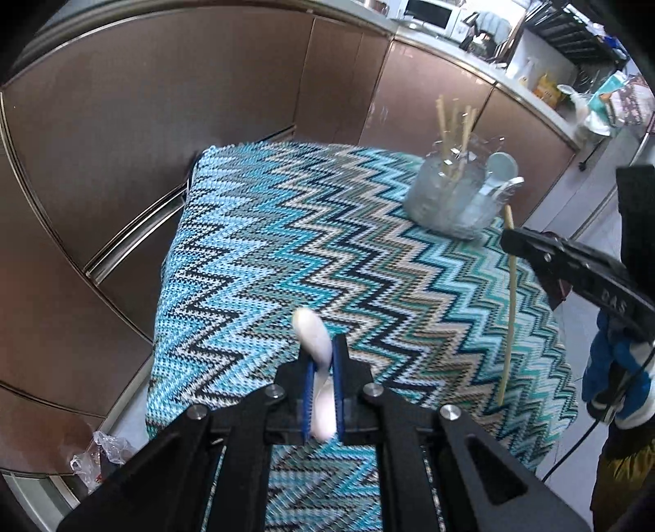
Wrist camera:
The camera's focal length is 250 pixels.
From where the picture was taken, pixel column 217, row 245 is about 11 in away.
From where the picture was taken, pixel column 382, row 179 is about 16 in away.
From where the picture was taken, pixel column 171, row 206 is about 14 in away.
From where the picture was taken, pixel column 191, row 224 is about 11 in away.
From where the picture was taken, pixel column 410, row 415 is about 3 in away.
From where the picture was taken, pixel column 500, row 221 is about 17 in away.
